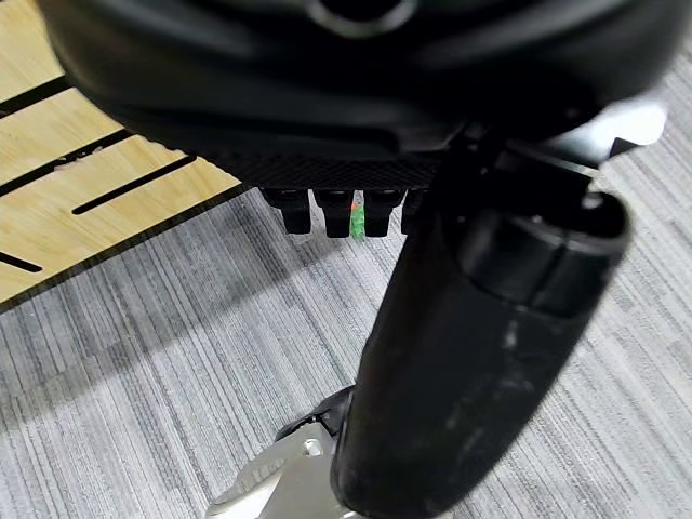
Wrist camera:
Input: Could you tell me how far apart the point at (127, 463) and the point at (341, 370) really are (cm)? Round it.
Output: around 39 centimetres
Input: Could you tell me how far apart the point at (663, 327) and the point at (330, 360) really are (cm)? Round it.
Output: around 68 centimetres
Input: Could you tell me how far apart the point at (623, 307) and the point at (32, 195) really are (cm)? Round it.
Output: around 100 centimetres
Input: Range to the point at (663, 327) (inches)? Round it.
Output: around 26 inches
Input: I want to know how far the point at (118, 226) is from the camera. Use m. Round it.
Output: around 0.55 metres
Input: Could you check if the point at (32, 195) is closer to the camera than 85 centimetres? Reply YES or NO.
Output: YES
